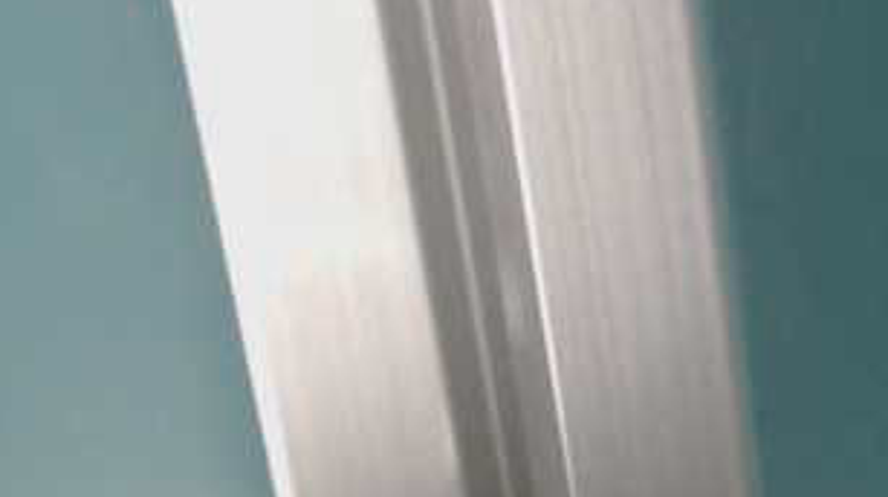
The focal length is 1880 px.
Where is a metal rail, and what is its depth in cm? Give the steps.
Location: (487, 481)
Endpoints: (276, 488), (746, 421)
Size in the image = √((746 - 276)² + (488 - 421)²) = 475 px
Actual size ≈ 3.0 cm
Depth = focal length × actual size / size in the image = 1880 × 3.0 / 475 = 11.9 cm
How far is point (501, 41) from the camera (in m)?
0.112
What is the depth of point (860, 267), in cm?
27.0
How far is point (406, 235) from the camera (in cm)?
11.2
